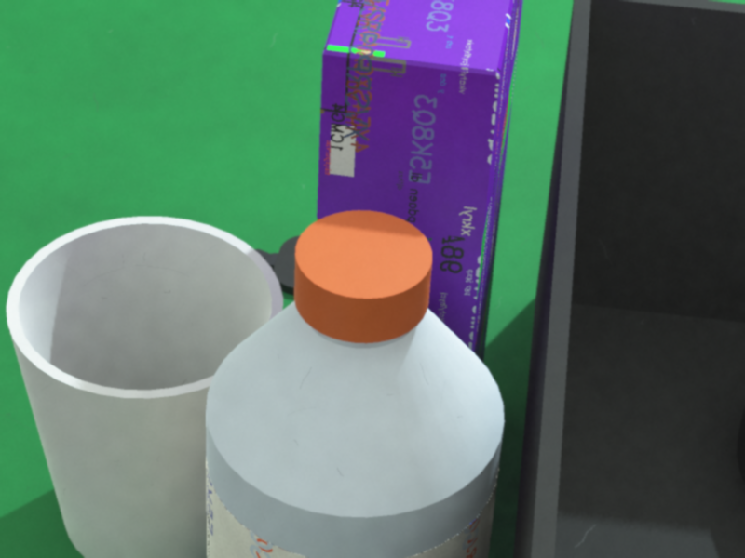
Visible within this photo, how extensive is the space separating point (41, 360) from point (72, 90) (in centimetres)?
24.5

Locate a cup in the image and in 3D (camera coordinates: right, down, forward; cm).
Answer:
(133, 337), at (-6.8, 1.7, 59.3)

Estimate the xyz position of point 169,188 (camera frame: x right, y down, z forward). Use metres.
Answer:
(-0.070, -0.031, 0.716)

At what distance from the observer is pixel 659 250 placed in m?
0.656

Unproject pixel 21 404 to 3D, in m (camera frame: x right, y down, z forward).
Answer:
(-0.107, 0.038, 0.632)

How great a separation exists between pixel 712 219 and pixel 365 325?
8.95 inches

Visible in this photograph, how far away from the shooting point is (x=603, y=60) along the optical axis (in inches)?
24.11

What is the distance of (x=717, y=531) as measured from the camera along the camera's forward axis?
60.1 cm

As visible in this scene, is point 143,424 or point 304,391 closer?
point 304,391

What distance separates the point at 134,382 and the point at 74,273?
0.045m

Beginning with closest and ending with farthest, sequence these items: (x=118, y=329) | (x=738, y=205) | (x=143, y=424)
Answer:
(x=143, y=424) < (x=118, y=329) < (x=738, y=205)

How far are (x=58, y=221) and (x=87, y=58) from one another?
3.81 inches

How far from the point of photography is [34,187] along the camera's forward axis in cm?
71.3

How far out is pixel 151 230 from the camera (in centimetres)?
57.5

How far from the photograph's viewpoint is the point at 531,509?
47.0 centimetres

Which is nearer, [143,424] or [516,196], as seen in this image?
[143,424]

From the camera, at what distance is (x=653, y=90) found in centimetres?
61.7

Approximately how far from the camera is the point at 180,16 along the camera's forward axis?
0.797 meters
